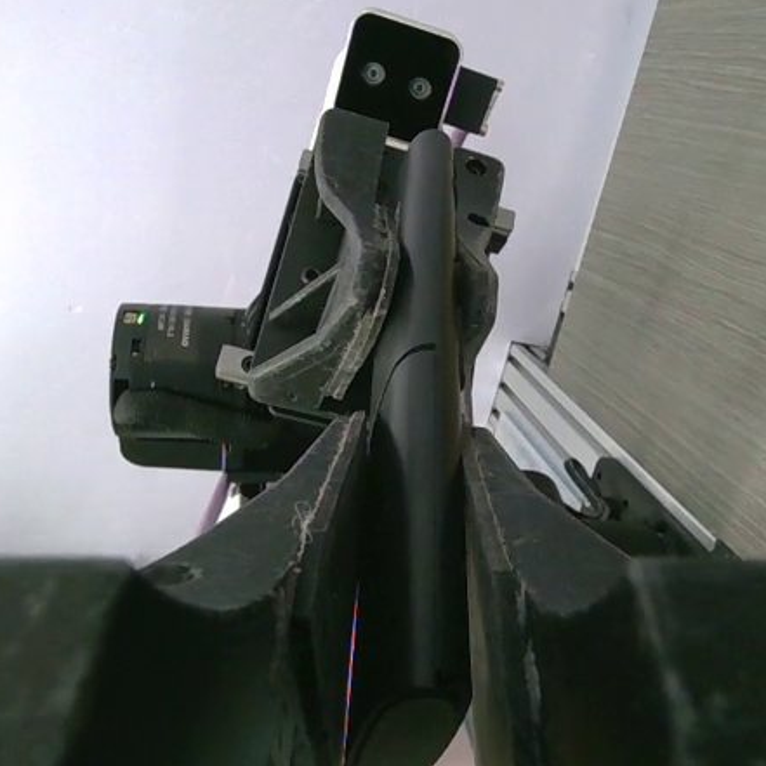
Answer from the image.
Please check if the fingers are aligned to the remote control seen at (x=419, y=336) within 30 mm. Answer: Yes
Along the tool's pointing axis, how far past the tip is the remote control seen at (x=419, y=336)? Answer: 11 mm
